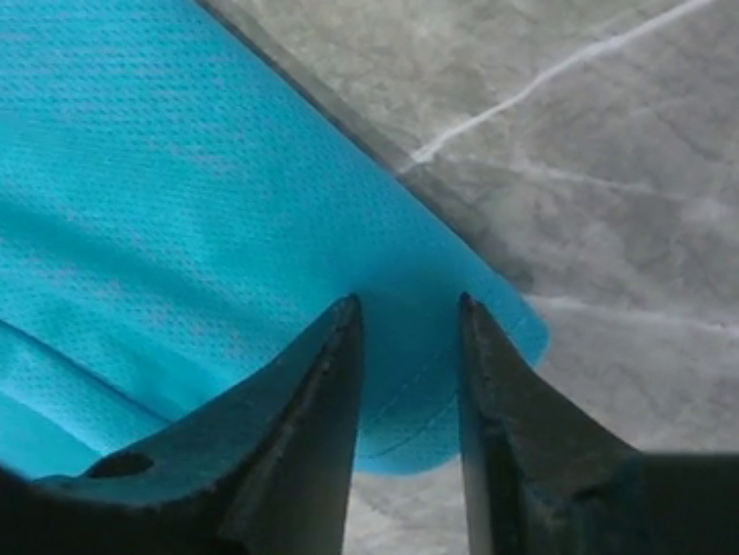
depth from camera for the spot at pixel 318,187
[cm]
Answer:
14.8 cm
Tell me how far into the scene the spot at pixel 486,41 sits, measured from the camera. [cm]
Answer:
14.0 cm
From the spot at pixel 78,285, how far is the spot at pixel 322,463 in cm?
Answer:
7.0 cm
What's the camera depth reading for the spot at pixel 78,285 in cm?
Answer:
15.5 cm
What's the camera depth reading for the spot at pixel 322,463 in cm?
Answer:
11.0 cm
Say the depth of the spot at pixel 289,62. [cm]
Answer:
14.3 cm
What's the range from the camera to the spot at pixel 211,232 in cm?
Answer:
15.2 cm
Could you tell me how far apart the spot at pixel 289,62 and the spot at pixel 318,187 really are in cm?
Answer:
2.3 cm
